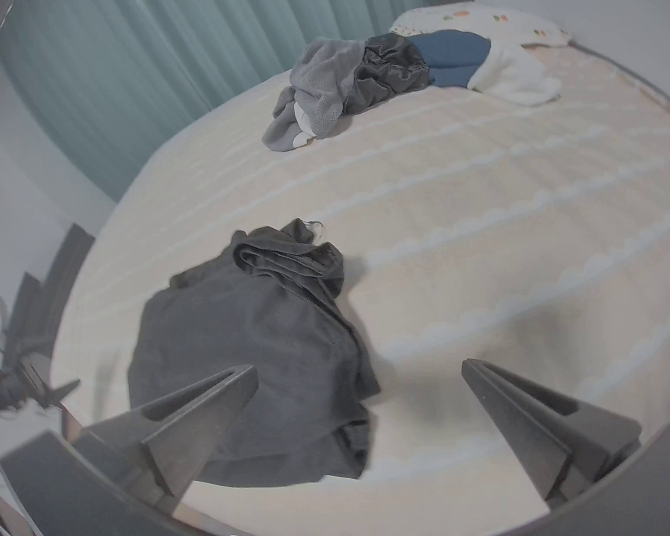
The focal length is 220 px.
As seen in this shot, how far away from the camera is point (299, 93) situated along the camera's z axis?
0.309 meters

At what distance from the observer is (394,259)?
183mm

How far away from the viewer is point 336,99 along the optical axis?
296 millimetres

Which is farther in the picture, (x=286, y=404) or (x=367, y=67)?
(x=367, y=67)

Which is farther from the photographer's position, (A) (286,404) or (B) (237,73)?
(B) (237,73)

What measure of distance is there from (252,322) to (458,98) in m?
0.413

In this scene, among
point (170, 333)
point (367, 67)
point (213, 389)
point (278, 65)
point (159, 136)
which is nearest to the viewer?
point (213, 389)

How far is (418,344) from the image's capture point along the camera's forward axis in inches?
5.70

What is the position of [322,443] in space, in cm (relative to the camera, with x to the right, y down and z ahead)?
(-1.0, 11.3, 12.4)

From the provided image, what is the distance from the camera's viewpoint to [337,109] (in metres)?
0.293

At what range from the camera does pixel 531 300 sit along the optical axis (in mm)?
124

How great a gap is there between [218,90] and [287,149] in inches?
57.21

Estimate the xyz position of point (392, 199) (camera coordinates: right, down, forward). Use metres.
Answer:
(0.057, -0.068, 0.214)

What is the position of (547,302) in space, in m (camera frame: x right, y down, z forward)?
(0.148, 0.027, 0.117)

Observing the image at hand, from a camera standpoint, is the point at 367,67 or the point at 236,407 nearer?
the point at 236,407

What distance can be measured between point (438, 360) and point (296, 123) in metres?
0.417

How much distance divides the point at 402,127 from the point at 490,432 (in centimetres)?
34.3

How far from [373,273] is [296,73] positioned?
40.4 cm

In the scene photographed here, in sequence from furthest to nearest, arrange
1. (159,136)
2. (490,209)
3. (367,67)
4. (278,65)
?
(159,136) → (278,65) → (367,67) → (490,209)

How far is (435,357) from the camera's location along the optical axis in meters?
0.136

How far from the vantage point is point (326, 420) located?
0.131 m

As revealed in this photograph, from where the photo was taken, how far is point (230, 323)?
19.2 cm

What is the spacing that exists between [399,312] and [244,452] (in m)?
0.159
